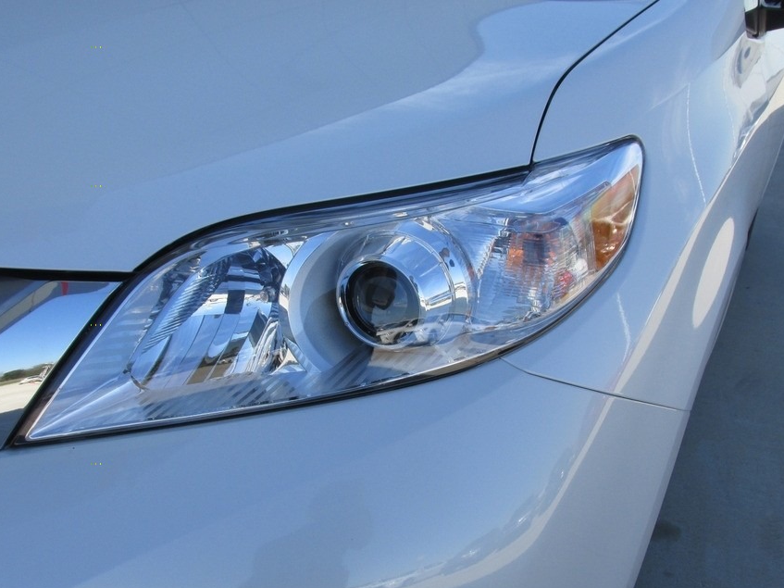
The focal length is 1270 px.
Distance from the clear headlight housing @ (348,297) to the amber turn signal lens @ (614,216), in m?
approx 0.263 m

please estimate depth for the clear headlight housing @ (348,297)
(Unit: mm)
Roughly 1165 mm from the viewpoint.

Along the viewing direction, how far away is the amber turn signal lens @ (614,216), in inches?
About 47.1 in.

